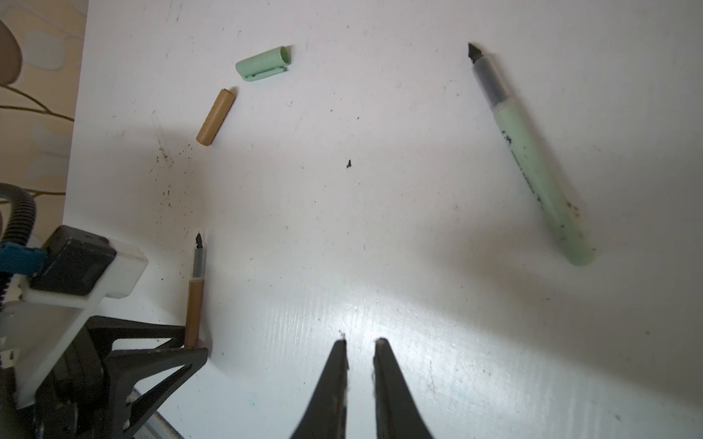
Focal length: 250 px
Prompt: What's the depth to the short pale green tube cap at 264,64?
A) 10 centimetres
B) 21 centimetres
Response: B)

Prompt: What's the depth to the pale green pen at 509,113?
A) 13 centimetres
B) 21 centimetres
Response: A)

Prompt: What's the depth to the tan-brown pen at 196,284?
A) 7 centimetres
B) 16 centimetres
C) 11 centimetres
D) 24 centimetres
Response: D)

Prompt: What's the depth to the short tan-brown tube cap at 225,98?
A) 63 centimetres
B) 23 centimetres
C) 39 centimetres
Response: B)

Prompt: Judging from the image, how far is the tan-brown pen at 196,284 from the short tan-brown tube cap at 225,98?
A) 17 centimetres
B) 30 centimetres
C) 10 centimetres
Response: A)

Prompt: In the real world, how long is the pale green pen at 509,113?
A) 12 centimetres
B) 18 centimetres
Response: A)

